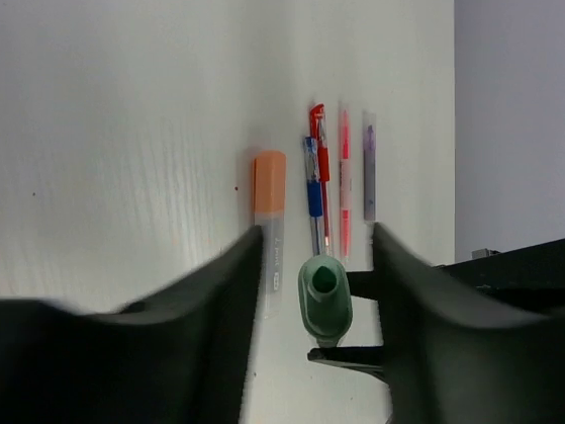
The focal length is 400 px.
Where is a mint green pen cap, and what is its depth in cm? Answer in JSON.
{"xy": [324, 292], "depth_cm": 13.5}
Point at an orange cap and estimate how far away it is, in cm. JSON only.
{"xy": [270, 161], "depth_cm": 26.9}
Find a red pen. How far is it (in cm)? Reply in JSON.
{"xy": [317, 115], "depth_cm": 33.1}
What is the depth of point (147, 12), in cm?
20.5
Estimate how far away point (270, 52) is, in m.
0.287
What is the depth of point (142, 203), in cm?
20.7
